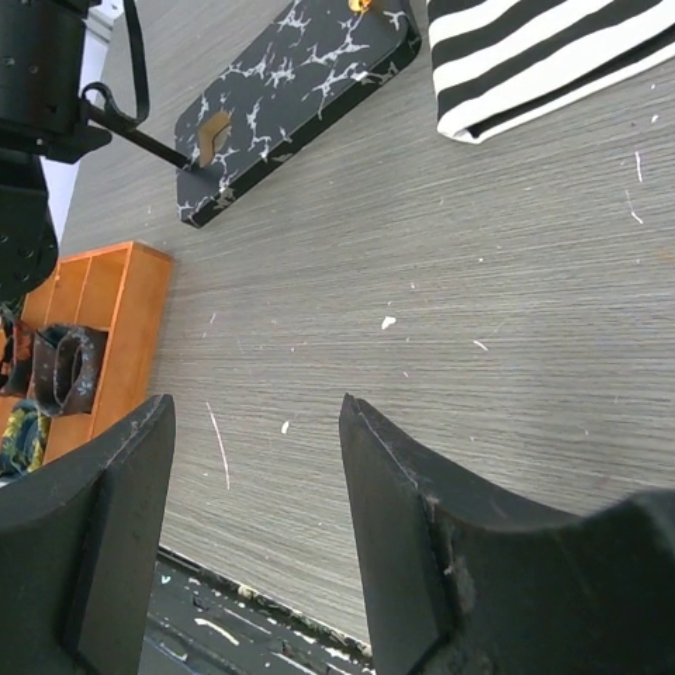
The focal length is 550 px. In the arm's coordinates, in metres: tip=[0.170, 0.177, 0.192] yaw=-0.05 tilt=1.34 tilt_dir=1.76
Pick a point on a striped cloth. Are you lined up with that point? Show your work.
Striped cloth: at (513, 59)
Spot straight below the gripper: (530, 471)
Gap right in the image ≈ 0.037 m, after correcting for the viewing angle (in raw pixels, the point is left of the landing spot)
Gap up in the image ≈ 0.229 m
Image right, in the arm's axes = (cos(yaw), sin(yaw)) = (cos(-0.05), sin(-0.05)) = (0.999, -0.050)
Image up, in the arm's axes = (-sin(yaw), cos(yaw)) = (0.050, 0.999)
Move = gap right × image right + gap up × image up = 0.037 × (0.999, -0.050) + 0.229 × (0.050, 0.999) = (0.048, 0.227) m
New position = tip + move = (0.170, 0.177) + (0.048, 0.227) = (0.218, 0.404) m
Distance to move = √(0.048² + 0.227²) = 0.232 m
Lined up (within 0.02 m)? 0.232 ≥ 0.02, so no
